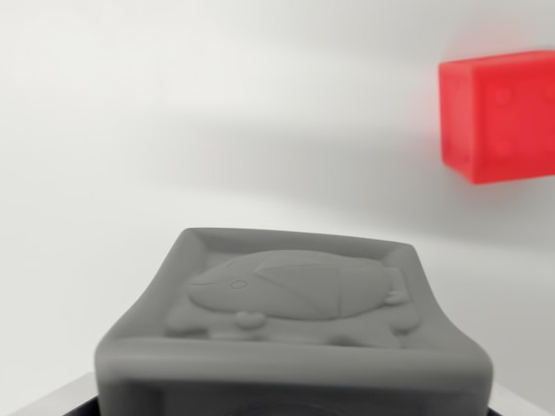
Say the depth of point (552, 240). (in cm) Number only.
28.7
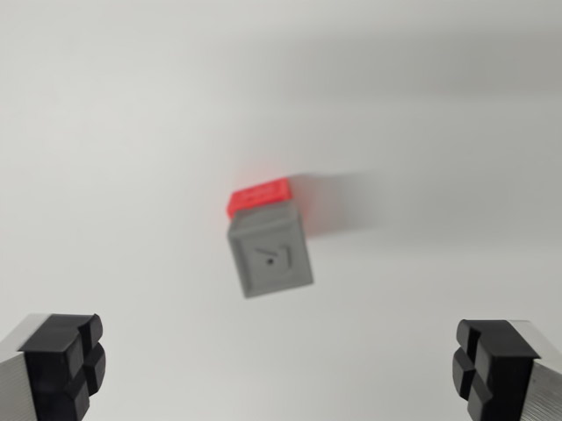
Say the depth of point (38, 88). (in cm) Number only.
38.9
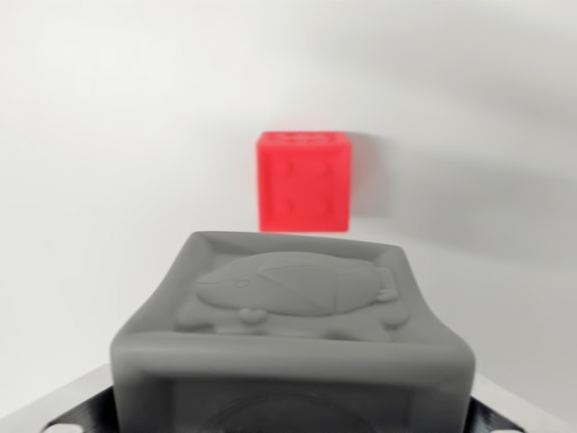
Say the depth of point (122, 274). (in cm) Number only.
33.1
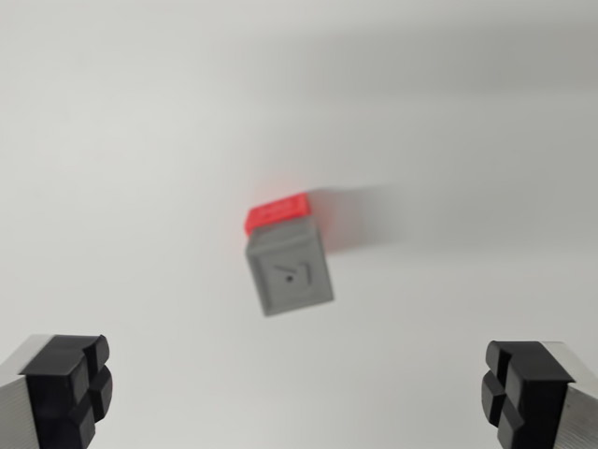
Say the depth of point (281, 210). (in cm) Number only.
39.9
